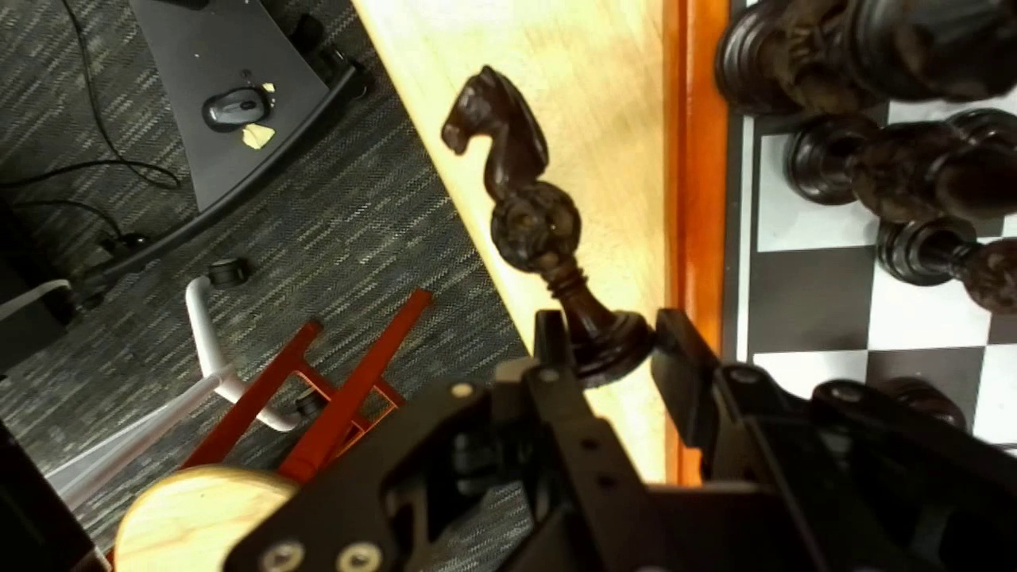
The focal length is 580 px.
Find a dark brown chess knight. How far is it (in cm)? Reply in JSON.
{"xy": [535, 217], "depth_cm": 15.1}
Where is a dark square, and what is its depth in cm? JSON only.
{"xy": [810, 284], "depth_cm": 21.5}
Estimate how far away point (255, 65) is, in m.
1.036
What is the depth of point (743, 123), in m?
0.199
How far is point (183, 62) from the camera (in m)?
1.050
